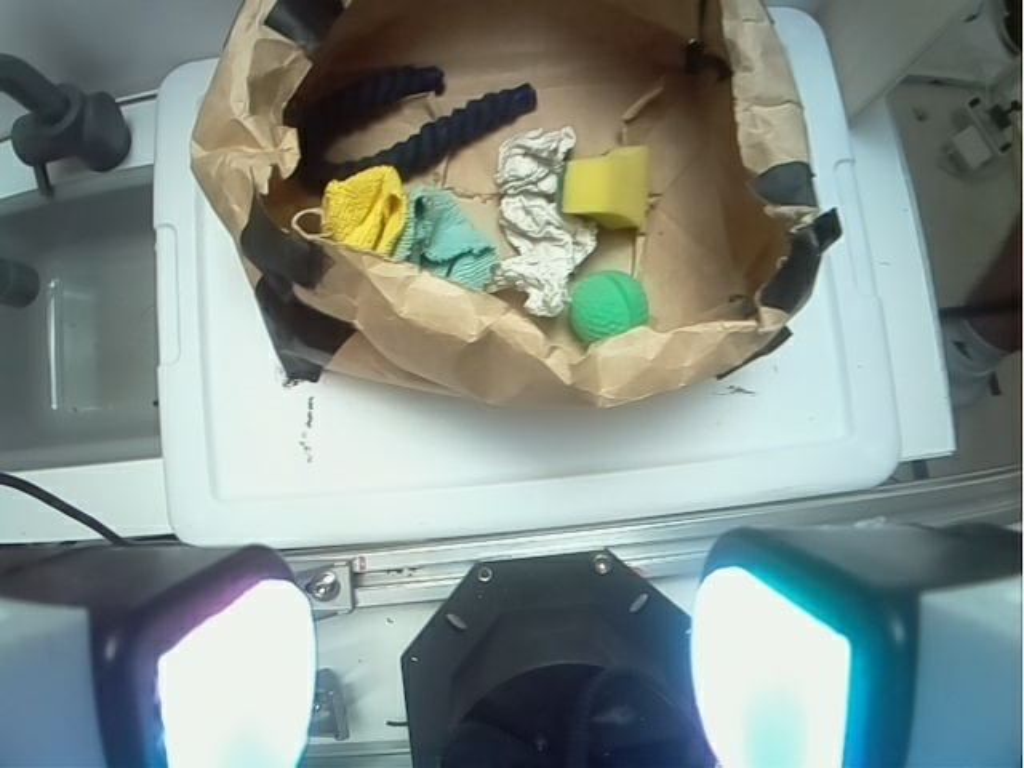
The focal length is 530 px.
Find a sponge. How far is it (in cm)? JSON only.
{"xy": [605, 188], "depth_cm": 25.9}
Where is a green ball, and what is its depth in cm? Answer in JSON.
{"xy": [610, 300], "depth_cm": 25.4}
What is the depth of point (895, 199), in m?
0.290
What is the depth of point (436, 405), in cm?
28.5
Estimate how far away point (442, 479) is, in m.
0.283
